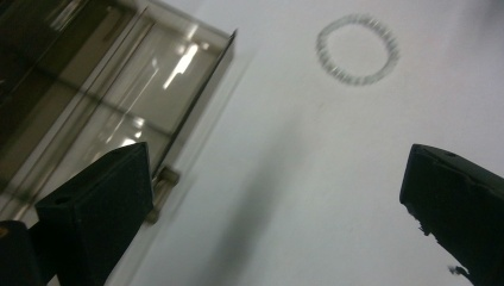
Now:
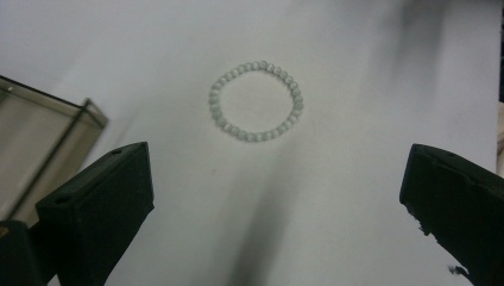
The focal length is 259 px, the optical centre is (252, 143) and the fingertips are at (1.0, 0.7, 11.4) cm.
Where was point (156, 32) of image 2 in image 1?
out of view
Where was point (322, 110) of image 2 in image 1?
[414, 63]
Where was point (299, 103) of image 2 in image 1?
[394, 54]
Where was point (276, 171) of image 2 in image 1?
[371, 113]
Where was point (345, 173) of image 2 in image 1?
[431, 119]
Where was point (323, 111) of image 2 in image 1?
[415, 64]
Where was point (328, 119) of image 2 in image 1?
[419, 72]
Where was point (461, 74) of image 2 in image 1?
out of view
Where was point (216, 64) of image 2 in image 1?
[325, 13]
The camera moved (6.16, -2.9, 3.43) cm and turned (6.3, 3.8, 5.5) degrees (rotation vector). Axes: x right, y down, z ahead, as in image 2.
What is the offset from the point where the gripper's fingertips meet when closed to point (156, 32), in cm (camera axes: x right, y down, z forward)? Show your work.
In image 1: out of view, so can't triangulate
Estimated depth ~ 19.6 cm
Right of the camera = (x - centre x) * depth / focal length = (156 - 252) * 19.6 / 259 = -7.3 cm
Down from the camera = (y - centre y) * depth / focal length = (32 - 143) * 19.6 / 259 = -8.4 cm
Offset = (right, down, depth) - fingertips = (-7.3, -8.4, 19.6) - (1.0, 0.7, 11.4) = (-8.3, -9.1, 8.2) cm
Would closing now pinch that exact spot? no
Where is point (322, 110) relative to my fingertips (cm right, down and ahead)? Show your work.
In image 1: (414, 63)
Lens distortion: small
Without the rotation = (414, 63) rotated by (-6.3, -3.8, -5.5) degrees = (380, 82)
Parallax in x = 380 - 322 = 58 px
Pixels from centre = 380 - 252 = 128 px
Depth = (focal length * move right - pixels from centre * move ahead) / parallax = (259 * 6.16 - 128 * 3.43) / 58 = (1595.44 - 439.04) / 58 = 1156.4 / 58 = 19.9 cm
Right of the camera = (x - centre x) * depth / focal length = (322 - 252) * 19.9 / 259 = 5.4 cm
Down from the camera = (y - centre y) * depth / focal length = (110 - 143) * 19.9 / 259 = -2.5 cm
Offset = (right, down, depth) - fingertips = (5.4, -2.5, 19.9) - (1.0, 0.7, 11.4) = (4.4, -3.2, 8.5) cm
Would closing now pinch that exact spot? no
